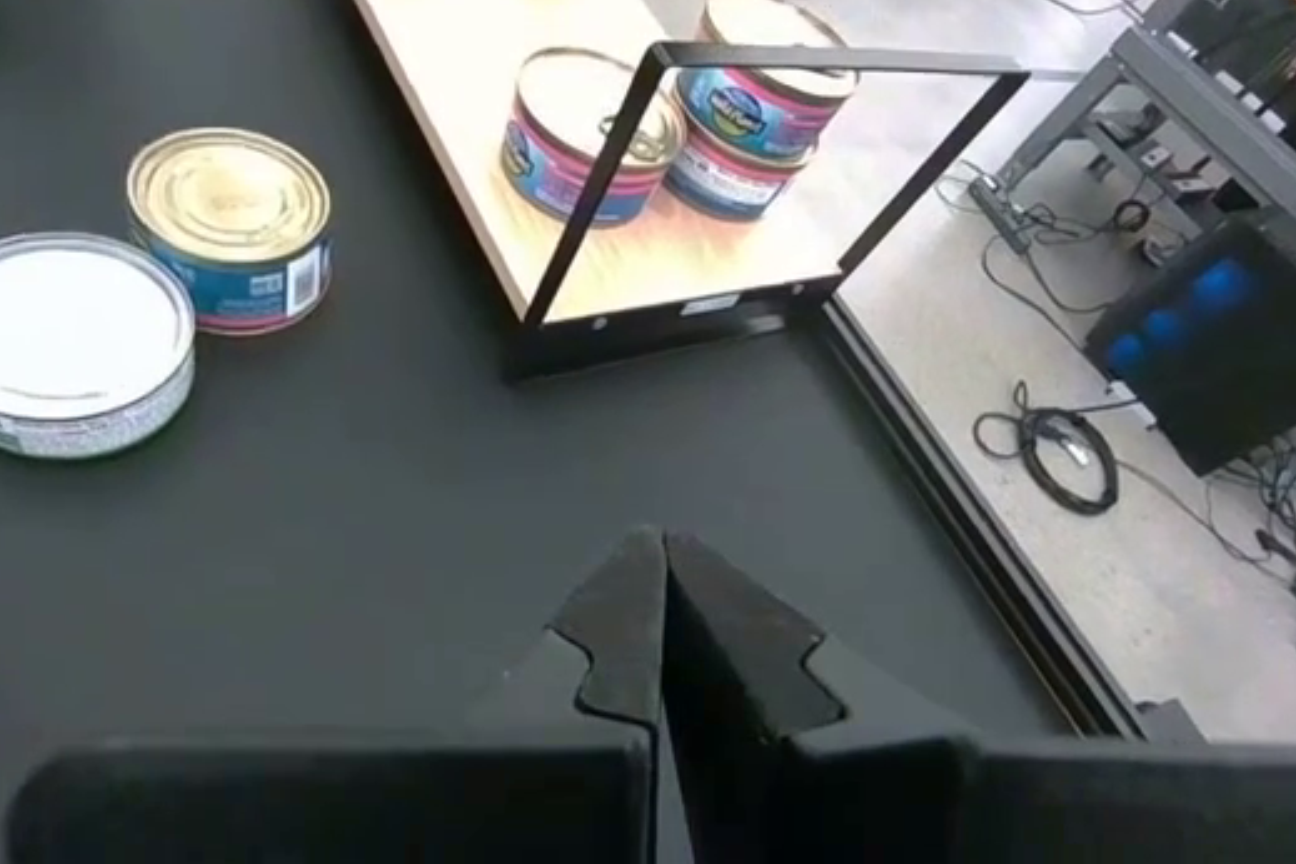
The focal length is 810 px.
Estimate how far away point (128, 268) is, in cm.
31.1
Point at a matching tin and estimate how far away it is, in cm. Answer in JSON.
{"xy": [225, 188], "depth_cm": 33.4}
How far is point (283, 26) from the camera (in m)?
0.48
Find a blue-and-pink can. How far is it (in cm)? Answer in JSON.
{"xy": [765, 106], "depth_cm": 38.4}
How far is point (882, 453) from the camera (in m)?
0.45
